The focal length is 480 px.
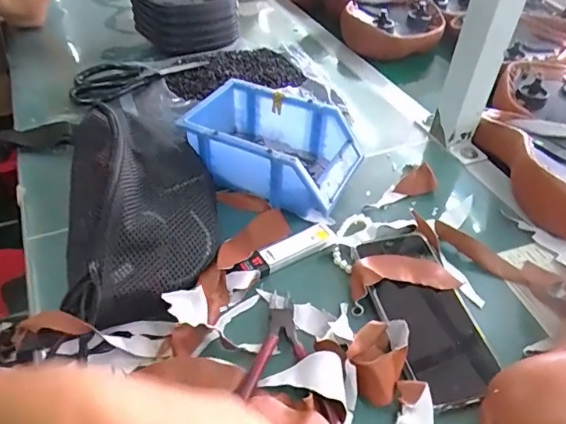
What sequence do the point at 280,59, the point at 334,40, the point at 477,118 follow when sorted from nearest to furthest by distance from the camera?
the point at 477,118 → the point at 280,59 → the point at 334,40

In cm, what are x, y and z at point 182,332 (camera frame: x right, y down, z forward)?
(-7.9, 9.4, 37.1)

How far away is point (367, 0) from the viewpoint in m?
0.968

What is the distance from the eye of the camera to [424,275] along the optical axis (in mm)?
435

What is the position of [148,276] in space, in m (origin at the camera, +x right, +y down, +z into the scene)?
(-0.113, 0.054, 0.399)

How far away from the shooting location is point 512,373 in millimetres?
291

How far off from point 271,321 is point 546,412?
203mm

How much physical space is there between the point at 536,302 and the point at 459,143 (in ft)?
0.838

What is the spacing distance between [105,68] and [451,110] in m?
0.505

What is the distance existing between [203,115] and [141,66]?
0.255 metres

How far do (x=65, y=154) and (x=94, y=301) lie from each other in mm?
269

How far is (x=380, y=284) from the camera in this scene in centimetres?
42.9

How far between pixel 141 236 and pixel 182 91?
30.9 cm

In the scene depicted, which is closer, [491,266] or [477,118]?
[491,266]

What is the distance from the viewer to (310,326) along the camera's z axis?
413mm

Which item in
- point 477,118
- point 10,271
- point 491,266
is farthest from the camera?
point 10,271

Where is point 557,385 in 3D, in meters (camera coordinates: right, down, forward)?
(0.162, 0.102, 0.281)

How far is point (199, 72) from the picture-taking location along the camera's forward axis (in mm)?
691

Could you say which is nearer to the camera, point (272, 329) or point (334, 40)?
point (272, 329)

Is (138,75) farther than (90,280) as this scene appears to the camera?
Yes

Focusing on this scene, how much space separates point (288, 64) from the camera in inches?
29.87

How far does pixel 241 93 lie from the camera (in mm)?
579

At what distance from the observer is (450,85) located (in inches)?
23.42
